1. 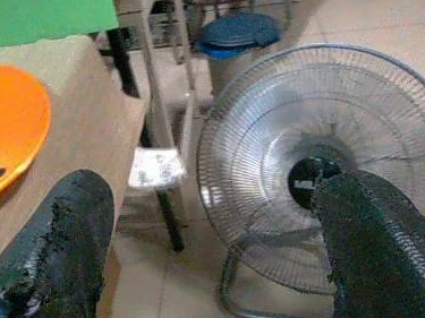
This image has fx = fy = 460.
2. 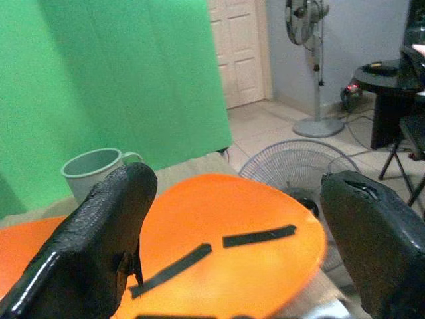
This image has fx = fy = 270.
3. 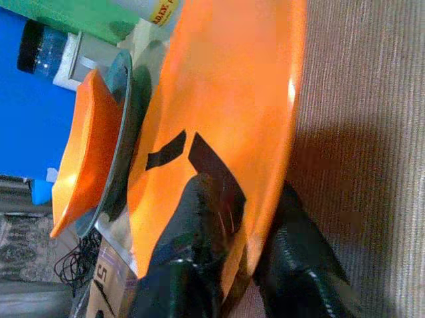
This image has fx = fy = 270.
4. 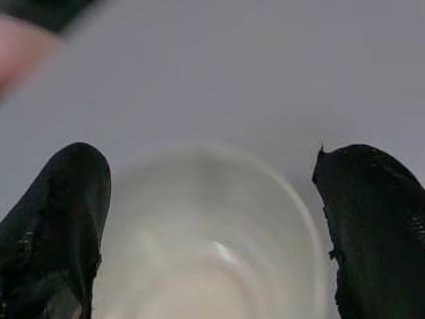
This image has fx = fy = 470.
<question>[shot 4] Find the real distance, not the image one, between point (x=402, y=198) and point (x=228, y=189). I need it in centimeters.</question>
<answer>roughly 17.1 cm</answer>
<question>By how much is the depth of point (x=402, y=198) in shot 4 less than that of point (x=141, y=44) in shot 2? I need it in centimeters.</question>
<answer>33.4 cm</answer>
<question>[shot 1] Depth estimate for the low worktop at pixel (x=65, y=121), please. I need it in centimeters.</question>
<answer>roughly 40.6 cm</answer>
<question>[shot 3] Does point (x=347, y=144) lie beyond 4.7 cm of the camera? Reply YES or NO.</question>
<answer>YES</answer>
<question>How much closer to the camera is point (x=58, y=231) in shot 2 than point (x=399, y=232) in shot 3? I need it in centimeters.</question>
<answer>2.1 cm</answer>
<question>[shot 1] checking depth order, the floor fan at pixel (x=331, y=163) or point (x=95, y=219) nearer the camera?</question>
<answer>point (x=95, y=219)</answer>
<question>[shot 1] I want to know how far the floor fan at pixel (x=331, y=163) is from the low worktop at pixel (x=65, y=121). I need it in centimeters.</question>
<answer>roughly 48.1 cm</answer>
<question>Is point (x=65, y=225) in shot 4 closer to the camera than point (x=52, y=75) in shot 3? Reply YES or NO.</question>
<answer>YES</answer>
